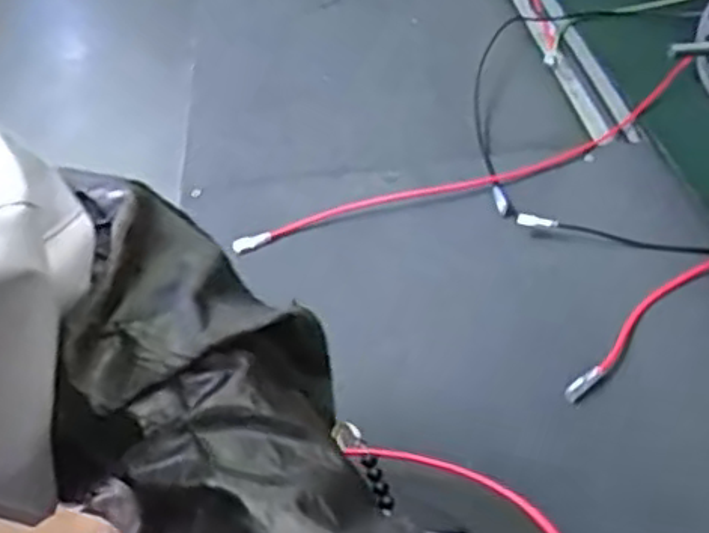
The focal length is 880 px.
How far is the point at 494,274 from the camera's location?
1.822 ft

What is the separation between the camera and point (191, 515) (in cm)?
26.2

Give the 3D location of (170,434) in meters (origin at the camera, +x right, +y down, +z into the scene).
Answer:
(-0.056, 0.051, 0.272)

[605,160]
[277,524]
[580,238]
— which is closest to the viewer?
[277,524]

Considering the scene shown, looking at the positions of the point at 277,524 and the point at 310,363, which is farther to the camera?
the point at 310,363

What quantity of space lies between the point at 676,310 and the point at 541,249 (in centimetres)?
9.3

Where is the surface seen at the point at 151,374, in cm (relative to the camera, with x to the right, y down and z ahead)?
(-6.4, 3.4, 27.7)

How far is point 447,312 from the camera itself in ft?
1.807

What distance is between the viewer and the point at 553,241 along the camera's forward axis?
0.557 metres

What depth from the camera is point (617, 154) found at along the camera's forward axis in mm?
631

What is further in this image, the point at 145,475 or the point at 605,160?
the point at 605,160

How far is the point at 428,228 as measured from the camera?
59.0cm

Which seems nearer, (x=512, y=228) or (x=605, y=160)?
(x=512, y=228)

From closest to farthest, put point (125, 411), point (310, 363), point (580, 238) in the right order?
point (125, 411), point (310, 363), point (580, 238)

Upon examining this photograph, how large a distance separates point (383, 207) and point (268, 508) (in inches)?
14.20

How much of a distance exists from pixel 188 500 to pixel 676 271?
1.210 ft

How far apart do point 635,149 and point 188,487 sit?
0.478 metres

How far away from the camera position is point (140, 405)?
0.281 meters

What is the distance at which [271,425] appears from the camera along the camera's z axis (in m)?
0.280

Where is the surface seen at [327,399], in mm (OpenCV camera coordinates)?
(-10, 50, 332)

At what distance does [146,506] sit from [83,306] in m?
0.064

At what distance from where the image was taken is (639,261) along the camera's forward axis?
536 millimetres
